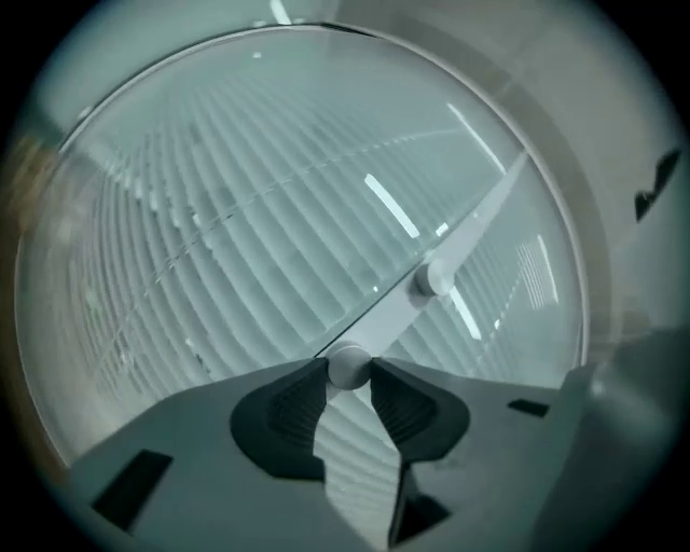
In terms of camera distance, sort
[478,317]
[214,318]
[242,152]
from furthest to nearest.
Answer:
[478,317]
[242,152]
[214,318]

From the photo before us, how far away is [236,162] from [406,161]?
0.23 meters

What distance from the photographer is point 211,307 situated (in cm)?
12.3

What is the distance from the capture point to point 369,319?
0.368ft

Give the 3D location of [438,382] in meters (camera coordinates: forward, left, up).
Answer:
(0.062, -0.042, -0.049)

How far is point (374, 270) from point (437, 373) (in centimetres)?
11.1

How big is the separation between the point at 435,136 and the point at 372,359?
0.40m

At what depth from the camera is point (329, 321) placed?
14.5 centimetres

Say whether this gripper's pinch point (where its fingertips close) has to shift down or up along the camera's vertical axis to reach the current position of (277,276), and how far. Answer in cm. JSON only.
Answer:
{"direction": "up", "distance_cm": 5.3}

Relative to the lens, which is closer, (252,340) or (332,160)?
(252,340)

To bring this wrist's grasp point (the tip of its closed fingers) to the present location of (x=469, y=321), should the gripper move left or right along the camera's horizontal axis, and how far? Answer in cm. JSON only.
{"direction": "right", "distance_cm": 16.0}

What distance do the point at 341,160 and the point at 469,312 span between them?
261mm

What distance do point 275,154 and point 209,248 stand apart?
134mm

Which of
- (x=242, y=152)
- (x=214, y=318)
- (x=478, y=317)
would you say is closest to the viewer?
(x=214, y=318)

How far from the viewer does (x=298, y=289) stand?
0.470 feet

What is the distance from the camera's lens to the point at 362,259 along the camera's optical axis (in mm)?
161

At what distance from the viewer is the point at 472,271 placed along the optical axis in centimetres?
20.1

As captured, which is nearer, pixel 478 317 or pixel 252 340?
pixel 252 340

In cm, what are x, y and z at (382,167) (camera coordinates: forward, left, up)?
(18.8, -4.7, 14.3)

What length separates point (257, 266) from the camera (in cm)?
13.9

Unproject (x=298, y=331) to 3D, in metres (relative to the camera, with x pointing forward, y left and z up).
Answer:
(0.137, 0.043, -0.049)

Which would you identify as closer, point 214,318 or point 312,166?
point 214,318

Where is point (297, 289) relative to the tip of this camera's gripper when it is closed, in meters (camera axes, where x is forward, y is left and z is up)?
(0.033, 0.053, 0.041)

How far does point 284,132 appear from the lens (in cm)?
16.6

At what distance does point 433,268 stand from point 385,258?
6.0cm

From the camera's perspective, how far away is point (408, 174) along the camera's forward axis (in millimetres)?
198

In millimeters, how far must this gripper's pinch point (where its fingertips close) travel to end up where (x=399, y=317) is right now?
39
